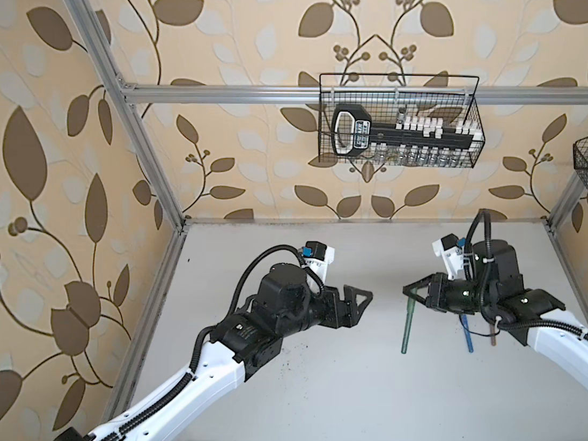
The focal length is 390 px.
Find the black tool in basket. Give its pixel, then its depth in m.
(354, 132), 0.847 m
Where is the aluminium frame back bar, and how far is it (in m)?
(131, 94), 0.930 m
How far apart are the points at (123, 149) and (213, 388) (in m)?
0.778
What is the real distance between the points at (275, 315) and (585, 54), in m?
0.885
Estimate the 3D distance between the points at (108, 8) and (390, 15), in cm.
58.2
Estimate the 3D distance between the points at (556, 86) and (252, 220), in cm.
90.0
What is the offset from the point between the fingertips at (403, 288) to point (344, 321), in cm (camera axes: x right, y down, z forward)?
-12.2, 4.7, -13.5
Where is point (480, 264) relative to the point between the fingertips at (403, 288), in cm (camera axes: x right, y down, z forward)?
9.8, -5.0, -16.8
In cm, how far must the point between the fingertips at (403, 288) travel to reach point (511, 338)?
24.6
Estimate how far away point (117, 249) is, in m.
0.951
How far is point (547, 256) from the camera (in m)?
1.153
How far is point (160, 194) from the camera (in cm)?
115.9
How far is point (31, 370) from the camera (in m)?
0.696
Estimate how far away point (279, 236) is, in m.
1.204
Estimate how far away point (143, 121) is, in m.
1.007
